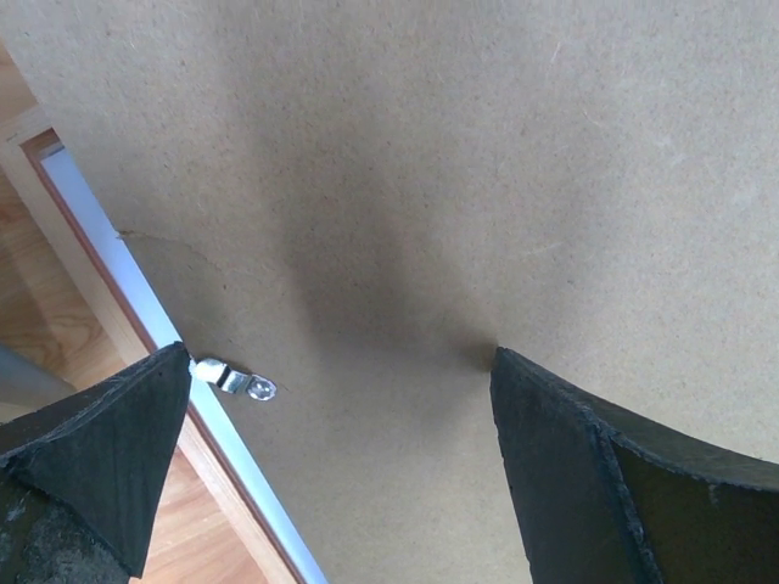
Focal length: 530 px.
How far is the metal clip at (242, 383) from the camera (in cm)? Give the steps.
Real span ≈ 2.5 cm
Edges: (194, 365), (274, 396)
Span in pixels = √((274 - 194)² + (396 - 365)²) = 86 px
Distance from the camera = focal length × real span / span in pixels = 530 × 2.5 / 86 = 15.4 cm
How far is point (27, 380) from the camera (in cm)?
17.0
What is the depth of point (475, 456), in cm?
16.6
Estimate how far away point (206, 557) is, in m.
0.331
